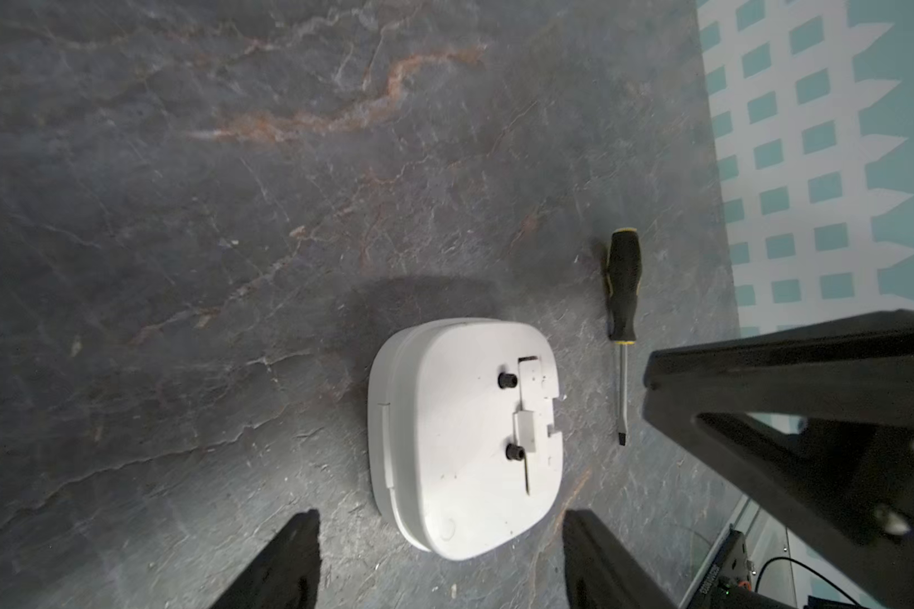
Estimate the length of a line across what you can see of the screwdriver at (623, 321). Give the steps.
True size: about 15.6 cm
Edge pixels: (623, 228), (623, 445)
Size in pixels = 445 - 228 = 217 px
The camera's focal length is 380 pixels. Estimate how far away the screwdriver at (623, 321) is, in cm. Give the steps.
Depth = focal length * true size / size in pixels = 380 * 15.6 / 217 = 27.3 cm
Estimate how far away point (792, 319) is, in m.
0.512
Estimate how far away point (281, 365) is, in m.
0.145
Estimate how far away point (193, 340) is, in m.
0.128
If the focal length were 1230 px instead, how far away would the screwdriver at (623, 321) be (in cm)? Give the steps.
Depth = focal length * true size / size in pixels = 1230 * 15.6 / 217 = 88.4 cm
